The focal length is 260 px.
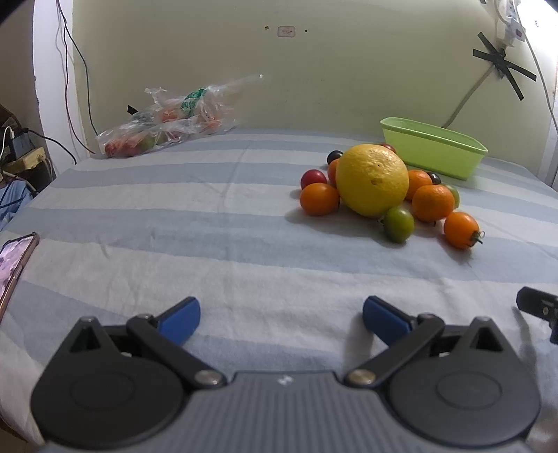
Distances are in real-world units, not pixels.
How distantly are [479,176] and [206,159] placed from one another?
0.434m

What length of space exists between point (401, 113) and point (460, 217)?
39.8 cm

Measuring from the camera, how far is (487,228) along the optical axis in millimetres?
213

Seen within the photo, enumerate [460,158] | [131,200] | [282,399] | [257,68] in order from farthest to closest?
1. [257,68]
2. [460,158]
3. [131,200]
4. [282,399]

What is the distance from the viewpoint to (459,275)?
16.5 centimetres

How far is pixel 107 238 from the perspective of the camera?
0.202 metres

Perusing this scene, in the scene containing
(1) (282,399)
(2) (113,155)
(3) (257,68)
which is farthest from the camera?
(3) (257,68)

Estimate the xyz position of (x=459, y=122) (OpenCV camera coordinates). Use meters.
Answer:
(0.403, -0.270, 0.453)

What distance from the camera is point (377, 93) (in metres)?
0.452

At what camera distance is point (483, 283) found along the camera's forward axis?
156mm

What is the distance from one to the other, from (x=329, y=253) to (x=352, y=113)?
1.380 feet

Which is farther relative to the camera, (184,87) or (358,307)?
(184,87)

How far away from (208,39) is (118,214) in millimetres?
424

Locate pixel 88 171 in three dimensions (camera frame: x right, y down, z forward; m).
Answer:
(-0.344, -0.119, 0.349)

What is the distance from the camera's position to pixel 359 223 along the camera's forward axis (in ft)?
0.714

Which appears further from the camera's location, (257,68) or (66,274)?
(257,68)

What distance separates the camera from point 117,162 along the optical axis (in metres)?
0.369

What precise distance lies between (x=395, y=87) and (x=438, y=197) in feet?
1.246

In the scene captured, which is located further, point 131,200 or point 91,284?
point 131,200

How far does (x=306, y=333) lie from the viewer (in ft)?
0.448

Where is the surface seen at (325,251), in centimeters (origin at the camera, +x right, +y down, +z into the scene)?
(3.0, 0.9, 18.9)

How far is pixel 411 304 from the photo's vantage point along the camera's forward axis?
14.8cm

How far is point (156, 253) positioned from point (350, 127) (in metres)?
0.470
